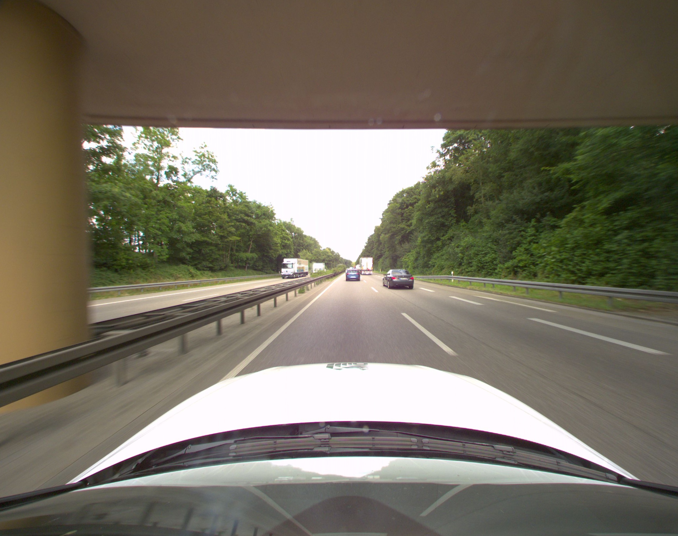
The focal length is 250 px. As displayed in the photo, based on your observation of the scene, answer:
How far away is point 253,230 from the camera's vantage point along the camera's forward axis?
4874 centimetres

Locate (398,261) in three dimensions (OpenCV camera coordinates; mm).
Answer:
(12359, -1054, 57071)

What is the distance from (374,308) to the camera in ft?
31.9

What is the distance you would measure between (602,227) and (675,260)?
3.16m

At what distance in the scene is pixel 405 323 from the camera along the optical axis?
6895 mm

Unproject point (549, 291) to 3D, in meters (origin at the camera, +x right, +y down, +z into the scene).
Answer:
(10.57, 1.25, 13.05)

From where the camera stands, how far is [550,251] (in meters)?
14.3

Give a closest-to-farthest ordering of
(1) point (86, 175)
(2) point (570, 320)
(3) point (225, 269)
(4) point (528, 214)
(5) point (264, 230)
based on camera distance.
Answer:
(1) point (86, 175)
(2) point (570, 320)
(4) point (528, 214)
(3) point (225, 269)
(5) point (264, 230)

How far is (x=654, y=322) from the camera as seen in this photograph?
22.4 feet

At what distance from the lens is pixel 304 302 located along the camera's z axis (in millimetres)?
11586

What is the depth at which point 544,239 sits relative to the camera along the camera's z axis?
15.9 meters

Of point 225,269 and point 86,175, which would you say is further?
point 225,269

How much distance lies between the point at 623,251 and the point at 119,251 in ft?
113

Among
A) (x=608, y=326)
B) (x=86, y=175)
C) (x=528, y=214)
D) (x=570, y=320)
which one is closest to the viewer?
(x=86, y=175)

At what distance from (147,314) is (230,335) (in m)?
2.19

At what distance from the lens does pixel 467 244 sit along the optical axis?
80.9 feet

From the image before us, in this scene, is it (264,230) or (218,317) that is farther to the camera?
(264,230)

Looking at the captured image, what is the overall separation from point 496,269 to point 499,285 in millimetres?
2922

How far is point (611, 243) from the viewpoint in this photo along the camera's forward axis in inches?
438

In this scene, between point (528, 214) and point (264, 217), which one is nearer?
point (528, 214)

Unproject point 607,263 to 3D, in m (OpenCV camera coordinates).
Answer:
(11.72, -0.12, 11.26)

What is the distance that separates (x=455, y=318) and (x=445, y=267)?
24623mm

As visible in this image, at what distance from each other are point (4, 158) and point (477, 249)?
25.0 metres
